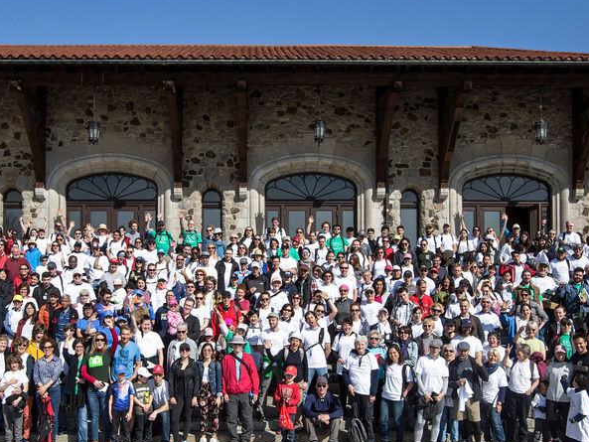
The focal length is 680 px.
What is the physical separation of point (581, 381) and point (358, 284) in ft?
11.8

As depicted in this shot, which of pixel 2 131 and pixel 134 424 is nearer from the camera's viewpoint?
pixel 134 424

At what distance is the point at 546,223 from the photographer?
14.5 meters

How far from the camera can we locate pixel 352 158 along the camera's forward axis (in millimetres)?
14181

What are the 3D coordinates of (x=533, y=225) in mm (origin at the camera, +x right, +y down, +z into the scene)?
(5063, 105, 14586)

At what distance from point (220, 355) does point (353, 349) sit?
1.58 meters

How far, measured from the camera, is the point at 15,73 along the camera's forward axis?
39.7 feet

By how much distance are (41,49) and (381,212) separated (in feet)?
27.4

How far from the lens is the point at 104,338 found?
7.62 meters

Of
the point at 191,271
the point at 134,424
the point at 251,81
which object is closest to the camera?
the point at 134,424

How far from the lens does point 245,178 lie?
13859mm

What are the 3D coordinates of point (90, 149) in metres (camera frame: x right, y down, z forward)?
(-4.21, -1.48, 13.82)

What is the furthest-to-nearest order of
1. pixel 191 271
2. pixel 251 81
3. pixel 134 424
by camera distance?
pixel 251 81 > pixel 191 271 > pixel 134 424

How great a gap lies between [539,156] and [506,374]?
7535mm

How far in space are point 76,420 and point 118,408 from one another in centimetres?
62

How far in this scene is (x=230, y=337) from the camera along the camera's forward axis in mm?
8507

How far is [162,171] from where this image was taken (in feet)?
45.7

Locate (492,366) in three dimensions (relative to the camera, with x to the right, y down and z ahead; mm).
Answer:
(2268, 1668, 7898)

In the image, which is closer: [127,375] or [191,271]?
[127,375]

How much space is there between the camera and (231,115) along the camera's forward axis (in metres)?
14.1

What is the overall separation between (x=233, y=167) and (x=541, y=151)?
6.41m

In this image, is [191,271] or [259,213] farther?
[259,213]

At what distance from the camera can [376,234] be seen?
46.1ft
